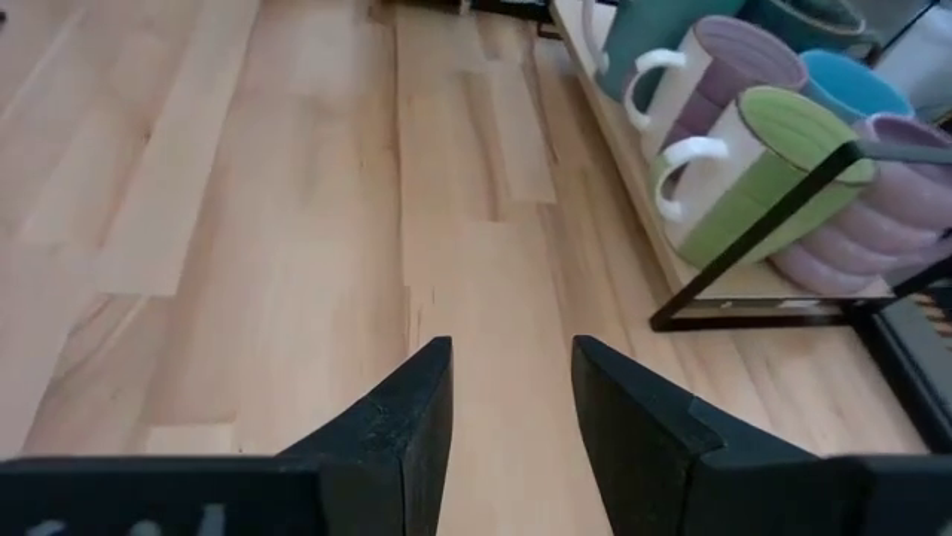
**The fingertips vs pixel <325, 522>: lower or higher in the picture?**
higher

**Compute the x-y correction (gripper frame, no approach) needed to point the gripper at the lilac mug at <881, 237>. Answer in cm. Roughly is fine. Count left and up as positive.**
[-25, -3]

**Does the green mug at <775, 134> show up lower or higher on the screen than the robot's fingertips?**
higher

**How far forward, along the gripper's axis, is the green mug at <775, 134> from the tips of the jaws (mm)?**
193

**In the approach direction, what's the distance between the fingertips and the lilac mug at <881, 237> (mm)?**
193

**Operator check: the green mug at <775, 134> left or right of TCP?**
right

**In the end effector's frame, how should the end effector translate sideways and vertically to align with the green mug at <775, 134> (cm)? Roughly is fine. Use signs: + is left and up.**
[-17, 3]

